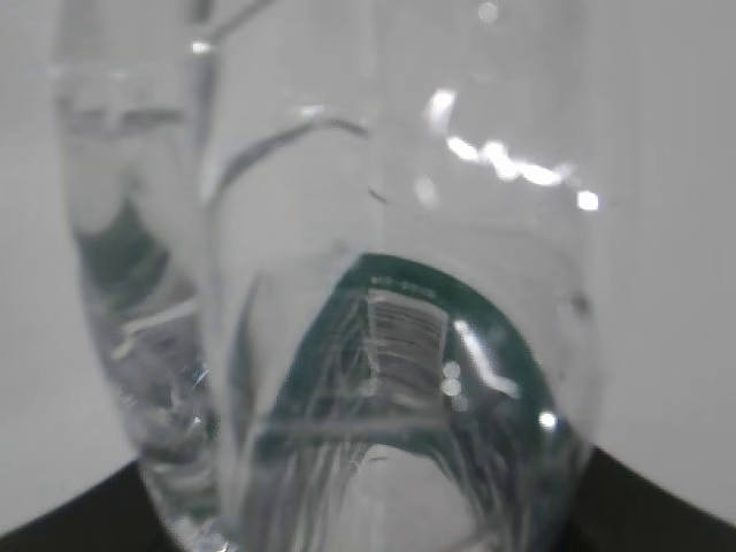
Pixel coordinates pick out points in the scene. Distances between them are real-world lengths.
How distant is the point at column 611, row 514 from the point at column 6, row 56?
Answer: Around 21.8 cm.
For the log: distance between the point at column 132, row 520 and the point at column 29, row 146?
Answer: Around 18.3 cm.
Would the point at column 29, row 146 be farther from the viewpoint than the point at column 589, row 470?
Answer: Yes.
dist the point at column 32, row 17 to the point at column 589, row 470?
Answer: Around 22.4 cm.
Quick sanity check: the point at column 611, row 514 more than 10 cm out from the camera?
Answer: No.
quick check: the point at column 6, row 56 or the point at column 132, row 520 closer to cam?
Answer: The point at column 132, row 520.
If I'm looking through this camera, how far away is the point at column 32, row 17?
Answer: Around 20.0 cm.
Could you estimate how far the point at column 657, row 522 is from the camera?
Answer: Around 6.2 cm.
